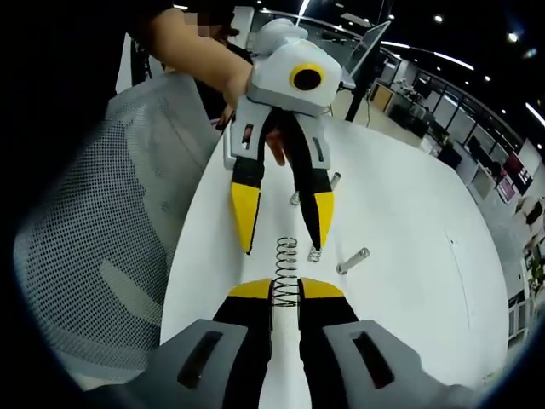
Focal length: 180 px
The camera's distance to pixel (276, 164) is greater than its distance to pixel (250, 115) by 19.9 centimetres.
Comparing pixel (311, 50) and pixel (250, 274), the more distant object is pixel (250, 274).
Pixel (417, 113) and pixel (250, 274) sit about 563.0 centimetres from each other.
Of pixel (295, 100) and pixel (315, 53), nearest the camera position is pixel (315, 53).
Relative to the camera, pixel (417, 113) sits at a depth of 344.1 centimetres.
